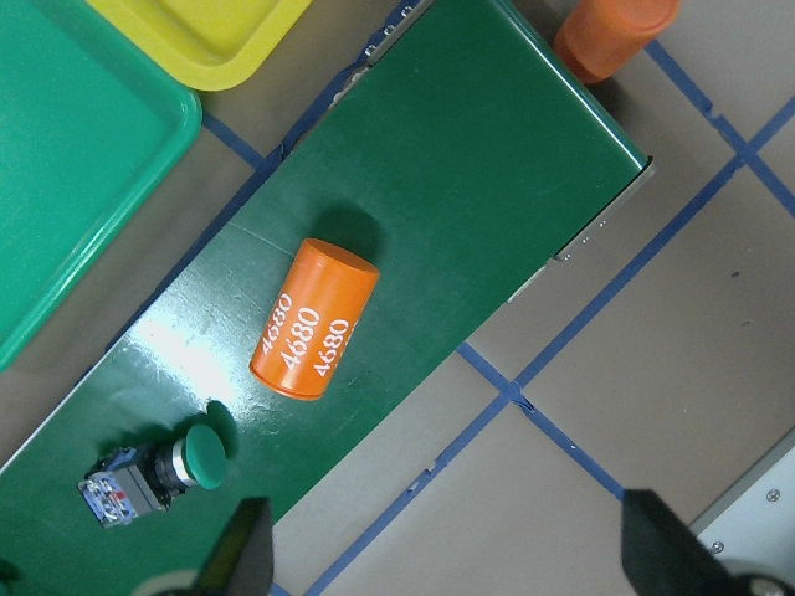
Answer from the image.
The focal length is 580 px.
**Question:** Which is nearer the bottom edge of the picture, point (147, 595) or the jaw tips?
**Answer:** point (147, 595)

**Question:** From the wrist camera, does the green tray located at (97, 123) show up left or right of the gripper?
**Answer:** left

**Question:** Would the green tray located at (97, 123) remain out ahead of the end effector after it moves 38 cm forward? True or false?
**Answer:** false

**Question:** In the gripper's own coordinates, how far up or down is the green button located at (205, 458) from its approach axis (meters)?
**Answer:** down by 0.060

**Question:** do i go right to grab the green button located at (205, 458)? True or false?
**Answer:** false

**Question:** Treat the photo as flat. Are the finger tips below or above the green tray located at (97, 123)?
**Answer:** below

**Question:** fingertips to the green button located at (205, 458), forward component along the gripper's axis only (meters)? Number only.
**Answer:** 0.182

